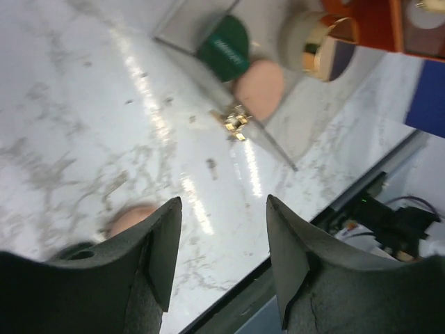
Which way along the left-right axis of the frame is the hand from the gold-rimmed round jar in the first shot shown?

Left

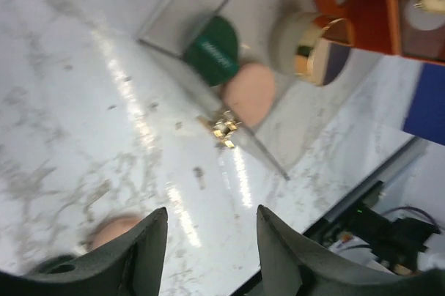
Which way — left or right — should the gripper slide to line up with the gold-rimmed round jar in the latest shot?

Right

